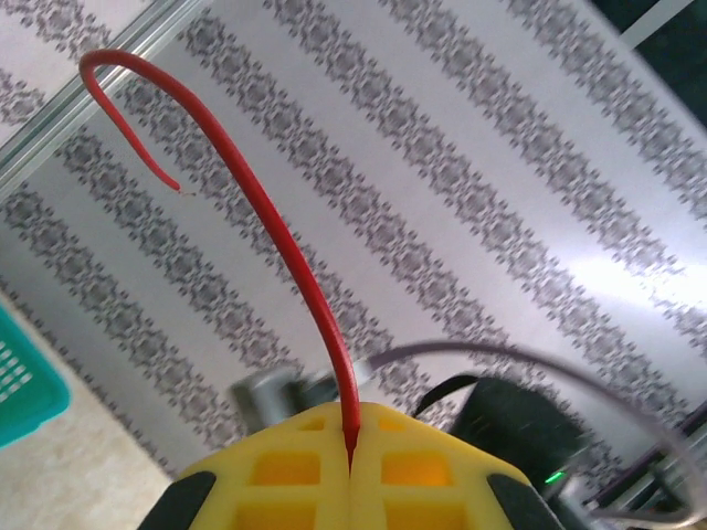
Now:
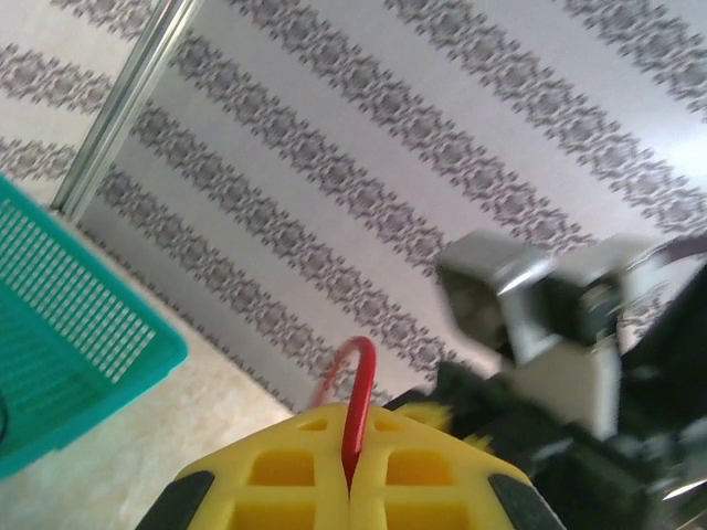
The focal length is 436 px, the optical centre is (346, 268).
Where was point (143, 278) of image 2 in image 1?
[30, 313]
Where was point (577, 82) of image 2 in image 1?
[501, 189]
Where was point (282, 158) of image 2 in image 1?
[217, 209]
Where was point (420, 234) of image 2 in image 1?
[345, 306]
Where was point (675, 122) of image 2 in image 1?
[577, 238]
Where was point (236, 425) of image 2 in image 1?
[110, 498]
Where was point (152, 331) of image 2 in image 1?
[29, 374]
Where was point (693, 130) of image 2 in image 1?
[590, 248]
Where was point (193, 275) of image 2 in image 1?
[93, 317]
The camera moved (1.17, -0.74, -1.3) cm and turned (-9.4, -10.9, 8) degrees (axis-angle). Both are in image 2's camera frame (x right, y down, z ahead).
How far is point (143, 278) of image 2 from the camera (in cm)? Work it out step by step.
In image 1: (30, 313)
Lens distortion: small
Without the rotation = (30, 313) rotated by (9.4, 10.9, -8) degrees = (148, 274)
Disparity in x = 148 - 143 = 5 px, too small to triangulate
Depth ≈ 79.5 cm
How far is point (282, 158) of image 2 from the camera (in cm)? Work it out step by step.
In image 1: (217, 209)
Lens distortion: small
Without the rotation = (217, 209) rotated by (9.4, 10.9, -8) degrees = (289, 151)
Disparity in x = 289 - 282 = 7 px, too small to triangulate
Depth ≈ 69.9 cm
